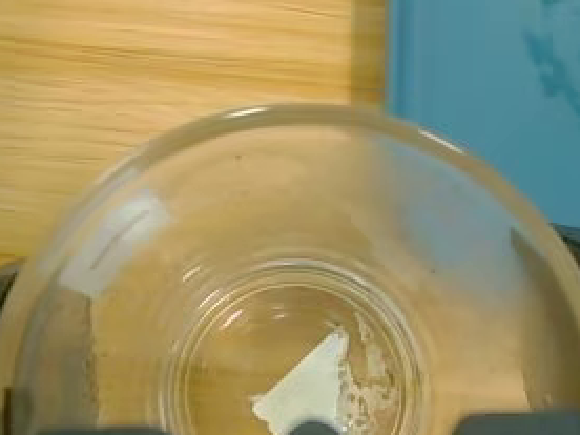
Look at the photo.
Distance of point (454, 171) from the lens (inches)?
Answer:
roughly 4.0 in
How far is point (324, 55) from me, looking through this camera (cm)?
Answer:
roughly 17.1 cm
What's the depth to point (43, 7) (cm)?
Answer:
roughly 17.3 cm
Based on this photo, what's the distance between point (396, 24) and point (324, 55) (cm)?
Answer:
roughly 2.0 cm
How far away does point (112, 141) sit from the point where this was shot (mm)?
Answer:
roughly 164 mm
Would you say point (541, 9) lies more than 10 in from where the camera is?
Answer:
no
